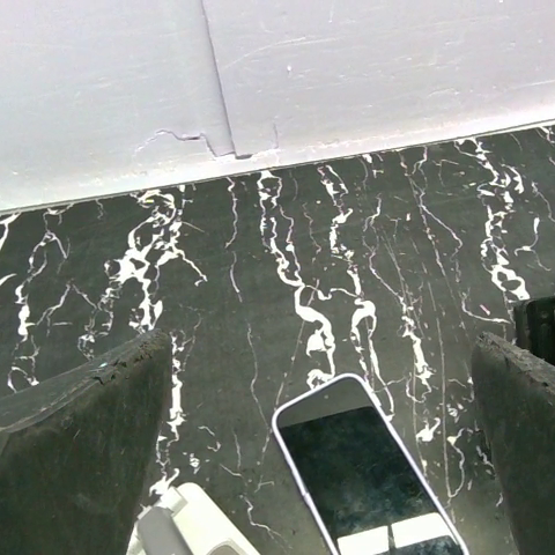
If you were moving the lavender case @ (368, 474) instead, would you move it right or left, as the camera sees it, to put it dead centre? Left
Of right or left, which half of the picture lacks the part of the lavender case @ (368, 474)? Left
